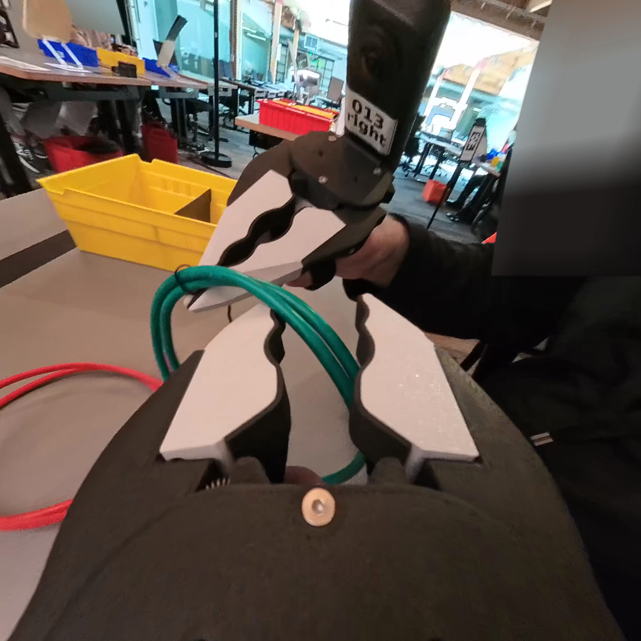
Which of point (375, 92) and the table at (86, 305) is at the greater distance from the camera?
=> The table at (86, 305) is farther.
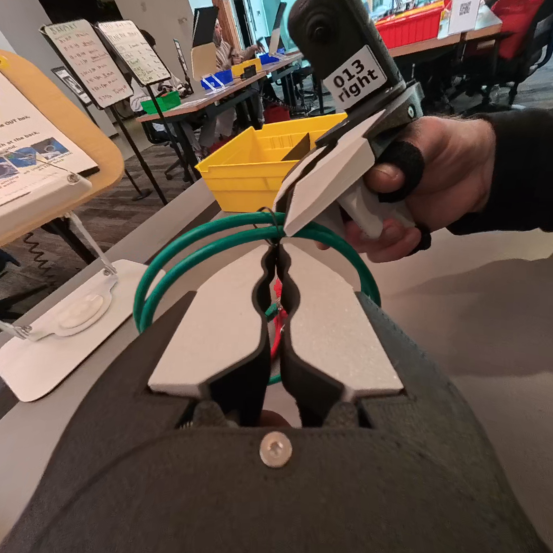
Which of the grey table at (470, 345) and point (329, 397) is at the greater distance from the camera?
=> The grey table at (470, 345) is farther.
